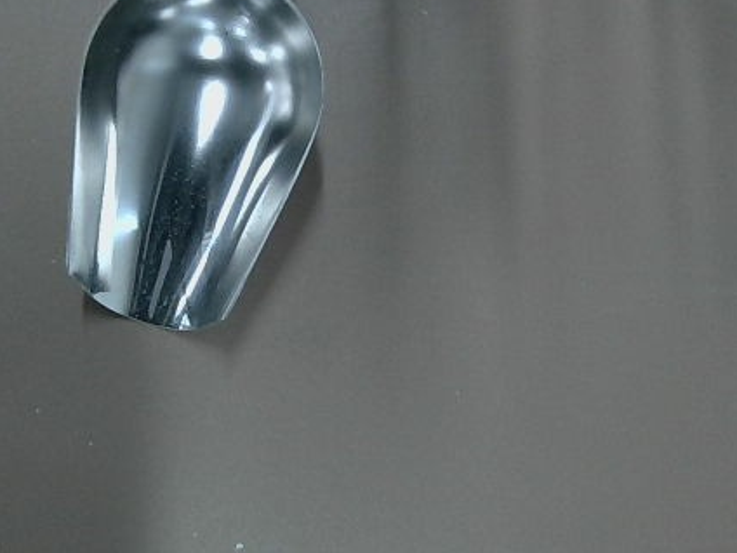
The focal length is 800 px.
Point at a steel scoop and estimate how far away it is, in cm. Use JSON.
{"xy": [199, 110], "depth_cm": 32.6}
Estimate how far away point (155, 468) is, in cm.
34.3
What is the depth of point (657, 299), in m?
0.353
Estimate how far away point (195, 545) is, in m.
0.340
